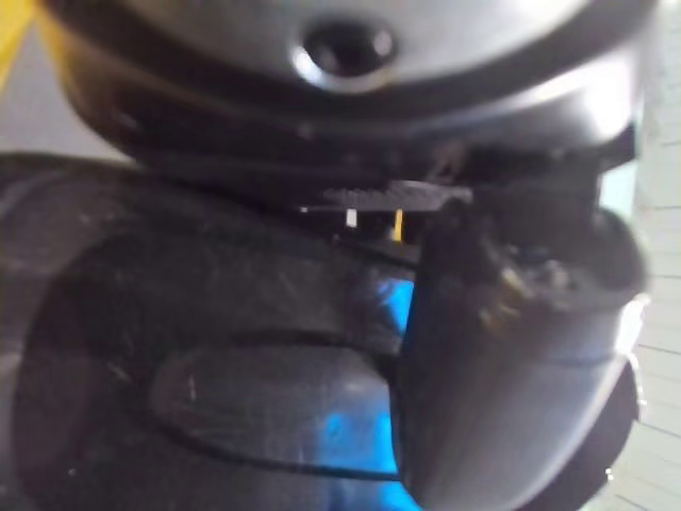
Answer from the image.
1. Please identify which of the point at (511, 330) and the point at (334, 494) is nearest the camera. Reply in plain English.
The point at (511, 330) is closer.
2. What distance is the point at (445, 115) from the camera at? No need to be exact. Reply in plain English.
44 mm.
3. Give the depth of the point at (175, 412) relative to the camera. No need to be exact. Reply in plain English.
Looks like 76 mm.
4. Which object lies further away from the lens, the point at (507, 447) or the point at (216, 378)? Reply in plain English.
The farther one is the point at (216, 378).
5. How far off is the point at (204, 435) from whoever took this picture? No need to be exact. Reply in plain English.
Around 77 mm.
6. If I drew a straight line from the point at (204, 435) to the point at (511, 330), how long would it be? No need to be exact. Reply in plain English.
Somewhere around 74 mm.
